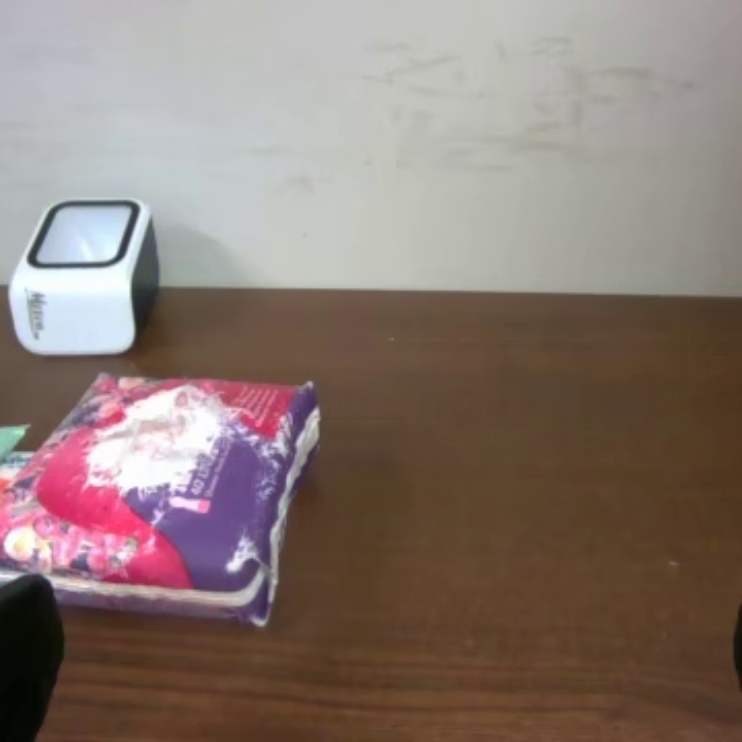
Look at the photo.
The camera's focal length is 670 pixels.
**Question:** Determine whether the red-and-purple pack is wider than 0.06 meters. (yes/no)
**Answer:** Yes

